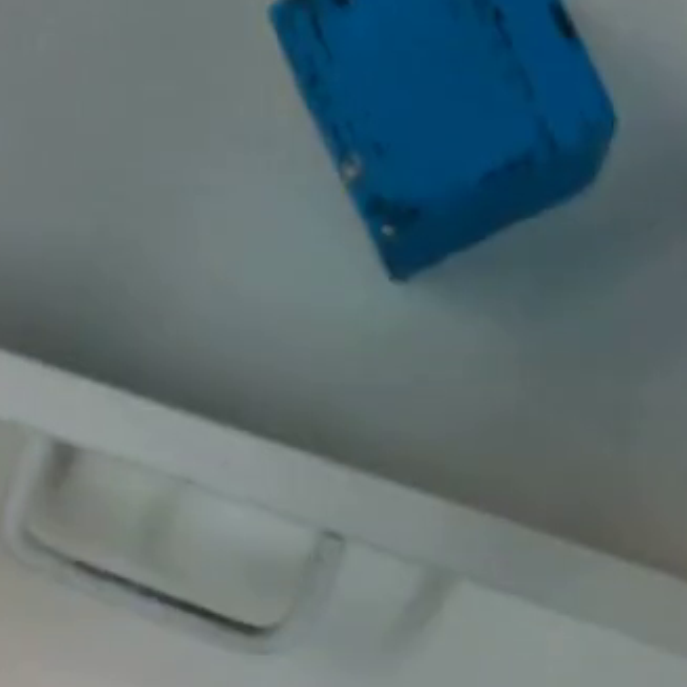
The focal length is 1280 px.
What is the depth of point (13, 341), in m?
0.288
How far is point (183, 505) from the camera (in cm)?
28.3
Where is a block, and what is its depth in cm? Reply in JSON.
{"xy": [442, 103], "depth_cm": 23.6}
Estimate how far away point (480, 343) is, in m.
0.288
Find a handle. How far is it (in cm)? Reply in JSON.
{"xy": [152, 595], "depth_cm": 27.7}
